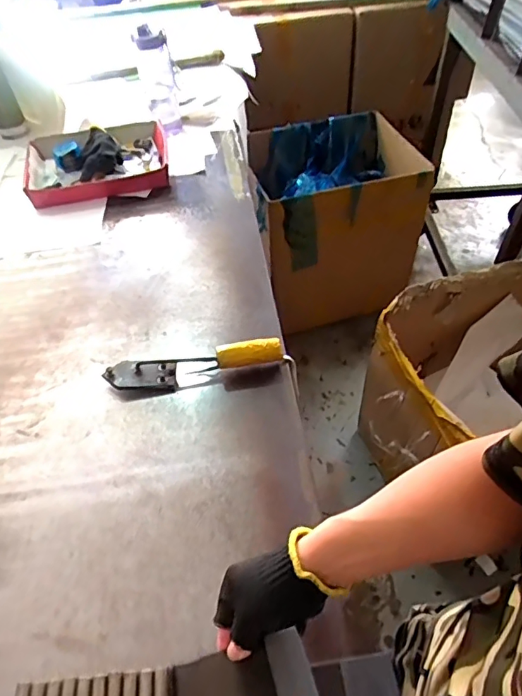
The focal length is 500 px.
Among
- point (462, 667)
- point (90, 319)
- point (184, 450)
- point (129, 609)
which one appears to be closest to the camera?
point (462, 667)

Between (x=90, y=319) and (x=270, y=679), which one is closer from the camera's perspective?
(x=270, y=679)

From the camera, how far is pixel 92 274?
37.16 inches

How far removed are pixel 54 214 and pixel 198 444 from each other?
66.2 cm

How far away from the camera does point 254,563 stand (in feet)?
1.55

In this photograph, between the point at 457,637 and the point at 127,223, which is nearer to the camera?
the point at 457,637

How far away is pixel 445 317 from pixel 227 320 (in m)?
0.69

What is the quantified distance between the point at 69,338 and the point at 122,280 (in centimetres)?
15.6

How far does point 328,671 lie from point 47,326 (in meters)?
0.67

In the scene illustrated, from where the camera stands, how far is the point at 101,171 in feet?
3.71

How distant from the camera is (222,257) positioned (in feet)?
3.16

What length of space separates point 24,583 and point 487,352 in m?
1.30

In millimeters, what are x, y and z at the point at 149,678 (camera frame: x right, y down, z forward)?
(-116, 342, 517)

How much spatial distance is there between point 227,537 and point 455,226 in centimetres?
205.9

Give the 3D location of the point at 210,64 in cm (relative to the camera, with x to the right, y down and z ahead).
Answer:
(-15.7, -87.8, 154.3)

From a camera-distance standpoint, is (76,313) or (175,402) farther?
(76,313)

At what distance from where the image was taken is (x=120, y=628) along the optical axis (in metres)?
0.55

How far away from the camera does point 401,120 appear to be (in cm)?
209.5

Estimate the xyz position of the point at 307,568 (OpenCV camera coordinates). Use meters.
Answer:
(0.042, 0.198, 0.449)

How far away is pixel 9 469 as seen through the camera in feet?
2.25

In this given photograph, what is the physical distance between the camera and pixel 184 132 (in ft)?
4.24

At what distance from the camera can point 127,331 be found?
0.84 meters

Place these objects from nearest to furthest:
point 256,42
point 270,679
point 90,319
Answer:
point 270,679 < point 90,319 < point 256,42
